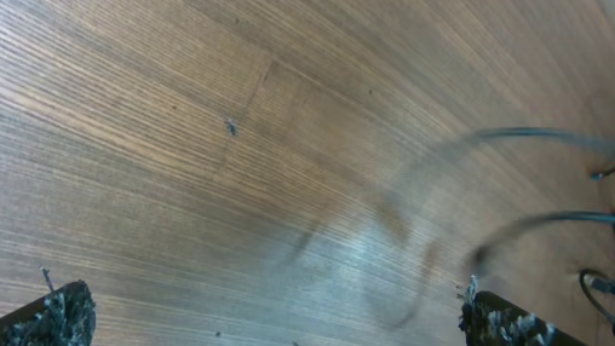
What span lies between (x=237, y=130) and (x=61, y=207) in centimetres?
11.7

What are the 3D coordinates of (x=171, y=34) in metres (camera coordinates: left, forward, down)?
(0.084, 0.235, -0.085)

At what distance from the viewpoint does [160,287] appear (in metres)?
0.257

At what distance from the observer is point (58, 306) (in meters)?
0.078

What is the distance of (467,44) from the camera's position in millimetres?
378

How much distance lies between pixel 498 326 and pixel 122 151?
0.706 ft

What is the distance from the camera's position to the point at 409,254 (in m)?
0.382

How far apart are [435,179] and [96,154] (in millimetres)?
294

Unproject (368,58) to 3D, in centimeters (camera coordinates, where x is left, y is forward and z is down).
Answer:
(-4.9, 31.8, -9.2)

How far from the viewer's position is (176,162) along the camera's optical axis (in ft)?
0.817

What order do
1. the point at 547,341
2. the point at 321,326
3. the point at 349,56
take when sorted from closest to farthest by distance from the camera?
1. the point at 547,341
2. the point at 349,56
3. the point at 321,326

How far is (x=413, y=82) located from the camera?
34.8 centimetres

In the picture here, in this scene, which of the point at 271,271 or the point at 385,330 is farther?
the point at 385,330

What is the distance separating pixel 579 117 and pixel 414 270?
0.314 metres

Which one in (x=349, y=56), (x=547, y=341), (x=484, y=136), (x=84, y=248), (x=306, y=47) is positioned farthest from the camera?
(x=484, y=136)

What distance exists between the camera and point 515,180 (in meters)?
0.457

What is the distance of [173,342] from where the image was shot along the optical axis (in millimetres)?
268

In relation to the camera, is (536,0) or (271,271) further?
(536,0)

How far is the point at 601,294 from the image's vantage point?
0.633 meters

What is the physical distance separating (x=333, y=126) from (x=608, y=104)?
1.487 ft

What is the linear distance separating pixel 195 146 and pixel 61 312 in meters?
0.183

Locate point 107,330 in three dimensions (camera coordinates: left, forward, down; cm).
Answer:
(12.8, 24.3, 10.1)
